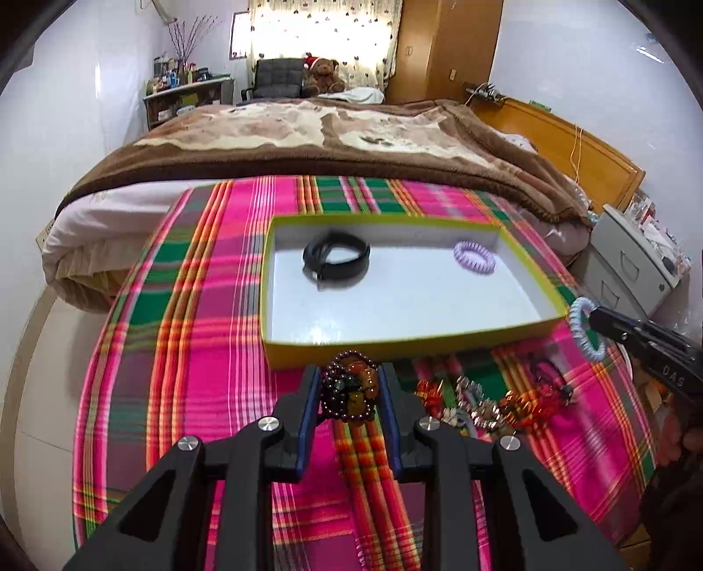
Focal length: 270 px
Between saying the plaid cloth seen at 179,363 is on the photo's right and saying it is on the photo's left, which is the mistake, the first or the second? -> The first
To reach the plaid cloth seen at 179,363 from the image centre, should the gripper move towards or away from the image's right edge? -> Away from
